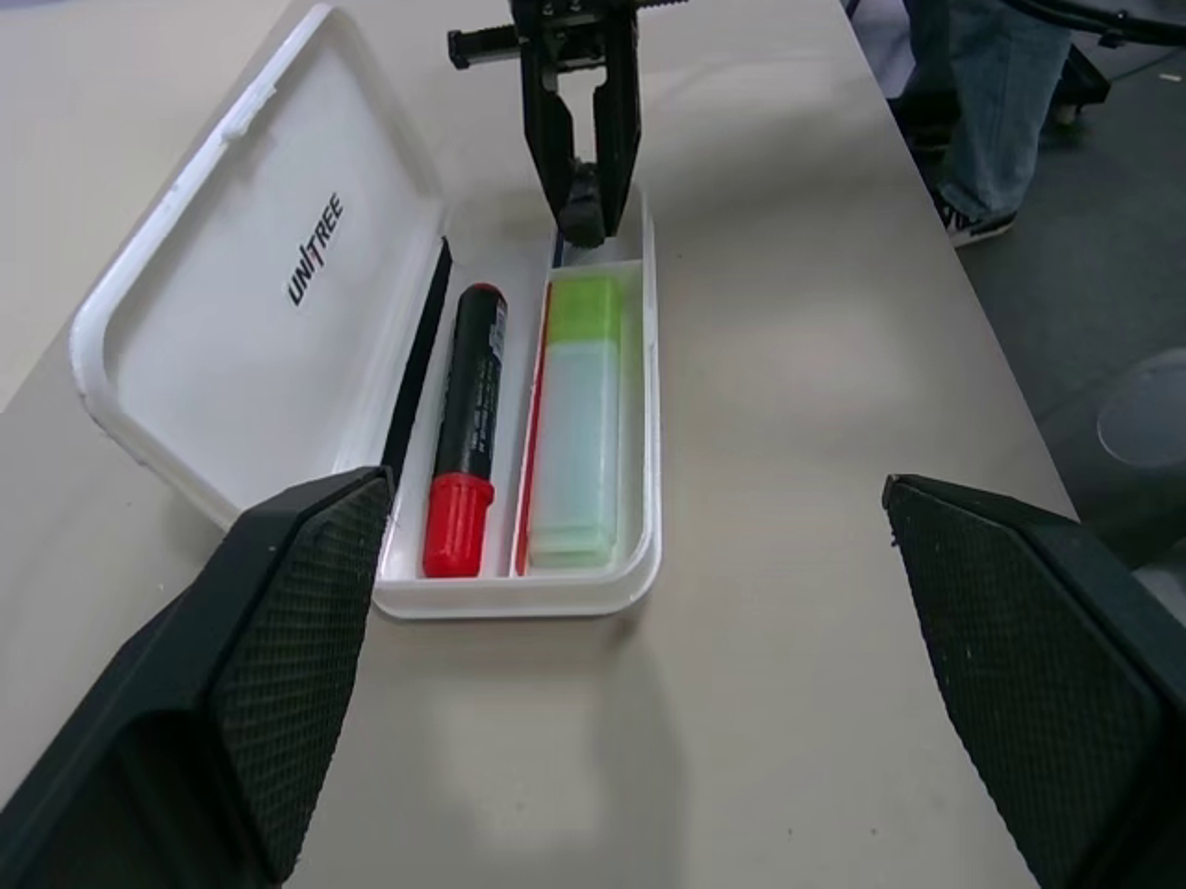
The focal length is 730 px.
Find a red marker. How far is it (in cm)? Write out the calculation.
Location: (464, 491)
Edge pixels: (441, 428), (494, 434)
Span in the image = √((494 − 441)² + (434 − 428)²) = 53 px
Actual span ≈ 1.7 cm
Distance = focal length × actual span ÷ span in the image = 730 × 1.7 ÷ 53 = 23.4 cm
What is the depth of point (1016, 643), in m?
0.074
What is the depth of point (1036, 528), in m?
0.071
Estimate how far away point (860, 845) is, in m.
0.165
